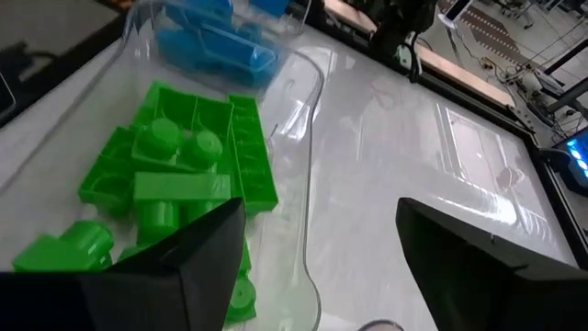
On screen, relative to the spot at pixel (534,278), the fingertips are higher.
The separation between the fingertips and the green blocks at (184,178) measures 12.7 cm.
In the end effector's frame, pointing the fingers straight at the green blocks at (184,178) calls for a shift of 8.6 cm to the left and 2.3 cm down.
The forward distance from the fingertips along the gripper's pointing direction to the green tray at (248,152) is 15.9 cm.
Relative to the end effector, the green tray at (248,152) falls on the left.
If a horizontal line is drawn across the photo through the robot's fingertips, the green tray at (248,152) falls above it.
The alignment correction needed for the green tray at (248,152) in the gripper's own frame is 5.2 cm to the left and 2.6 cm down.
